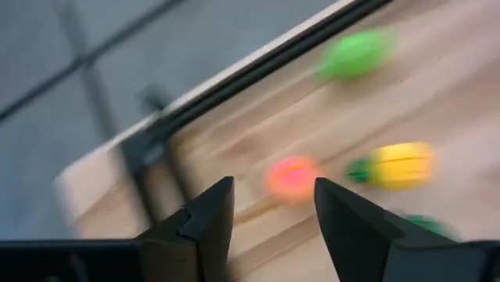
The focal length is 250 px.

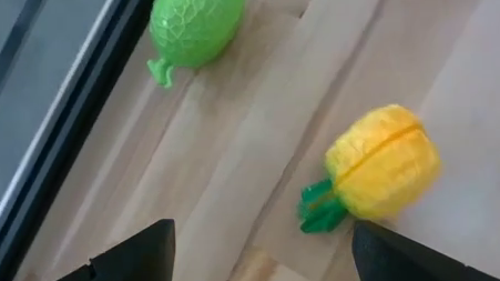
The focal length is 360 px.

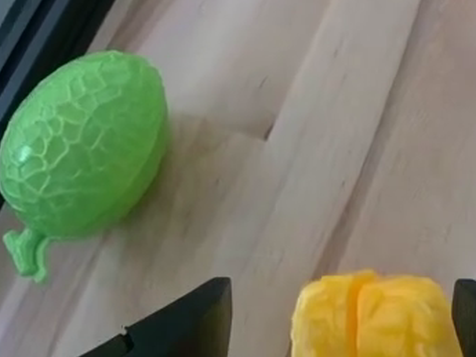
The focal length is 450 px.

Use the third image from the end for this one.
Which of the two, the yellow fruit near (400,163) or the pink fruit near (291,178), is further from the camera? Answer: The pink fruit.
